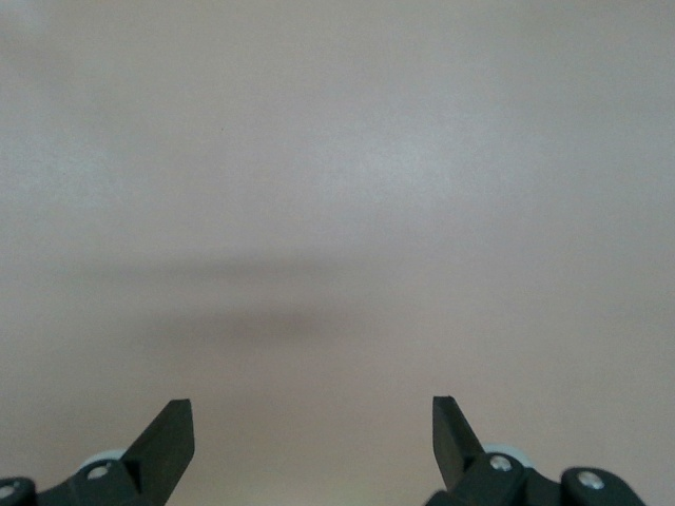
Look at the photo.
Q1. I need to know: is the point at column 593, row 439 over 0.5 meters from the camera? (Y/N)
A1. Y

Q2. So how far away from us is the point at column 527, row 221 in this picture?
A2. 0.614 meters

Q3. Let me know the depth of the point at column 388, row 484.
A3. 0.676 meters

